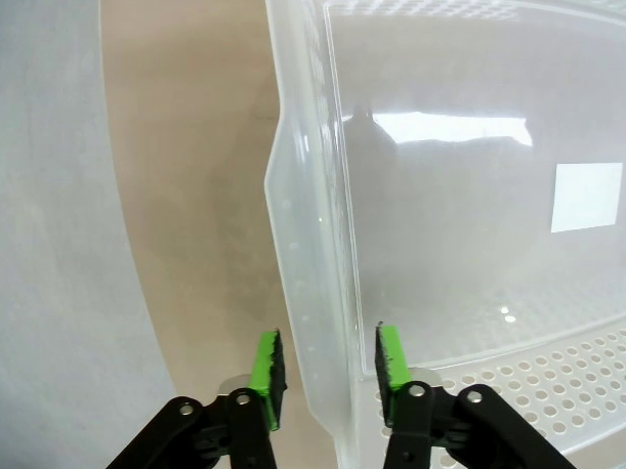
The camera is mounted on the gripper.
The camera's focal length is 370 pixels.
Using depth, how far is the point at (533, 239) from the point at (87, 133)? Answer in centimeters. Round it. approx 23 centimeters
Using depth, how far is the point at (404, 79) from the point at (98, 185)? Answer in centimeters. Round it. approx 15 centimeters
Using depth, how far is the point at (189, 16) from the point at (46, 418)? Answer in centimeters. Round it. approx 34 centimeters
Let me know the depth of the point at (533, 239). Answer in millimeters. Approximately 177 millimeters.
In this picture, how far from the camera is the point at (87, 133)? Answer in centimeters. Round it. About 15 centimeters.
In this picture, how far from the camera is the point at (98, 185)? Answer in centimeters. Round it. About 16 centimeters.
